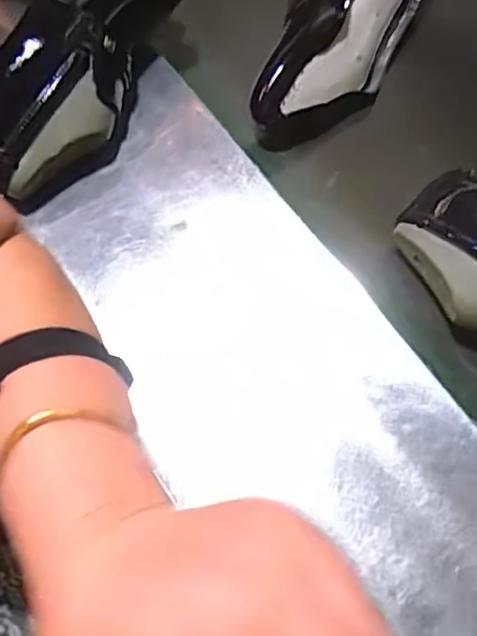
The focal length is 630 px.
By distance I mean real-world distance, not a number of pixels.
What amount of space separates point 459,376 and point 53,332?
363 millimetres

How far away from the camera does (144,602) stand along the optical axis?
17.4cm

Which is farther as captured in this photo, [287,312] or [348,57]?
[348,57]

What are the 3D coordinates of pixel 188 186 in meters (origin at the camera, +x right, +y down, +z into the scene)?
(-0.045, -0.119, 0.573)

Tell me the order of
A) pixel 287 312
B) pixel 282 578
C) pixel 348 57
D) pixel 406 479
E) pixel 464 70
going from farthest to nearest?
1. pixel 464 70
2. pixel 348 57
3. pixel 287 312
4. pixel 406 479
5. pixel 282 578

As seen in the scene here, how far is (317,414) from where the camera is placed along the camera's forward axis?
49.6 centimetres

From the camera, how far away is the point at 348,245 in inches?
23.81

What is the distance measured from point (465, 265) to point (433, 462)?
0.167m

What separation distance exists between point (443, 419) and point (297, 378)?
118 millimetres

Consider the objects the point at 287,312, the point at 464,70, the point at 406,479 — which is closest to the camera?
the point at 406,479

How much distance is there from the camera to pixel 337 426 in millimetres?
491

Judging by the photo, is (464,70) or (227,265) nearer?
(227,265)

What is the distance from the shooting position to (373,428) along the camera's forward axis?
0.486 meters

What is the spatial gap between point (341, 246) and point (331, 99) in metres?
0.156

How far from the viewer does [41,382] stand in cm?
28.4

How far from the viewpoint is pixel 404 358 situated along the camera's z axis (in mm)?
496

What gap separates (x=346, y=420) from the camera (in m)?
0.492

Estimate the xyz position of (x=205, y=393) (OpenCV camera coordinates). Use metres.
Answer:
(-0.027, 0.063, 0.519)

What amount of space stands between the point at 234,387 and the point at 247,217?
156 mm

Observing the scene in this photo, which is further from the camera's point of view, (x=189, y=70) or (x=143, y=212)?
(x=189, y=70)

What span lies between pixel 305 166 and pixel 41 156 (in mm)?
253

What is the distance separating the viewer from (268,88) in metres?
0.615

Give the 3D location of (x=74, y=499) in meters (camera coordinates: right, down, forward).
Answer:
(-0.058, 0.064, 0.222)
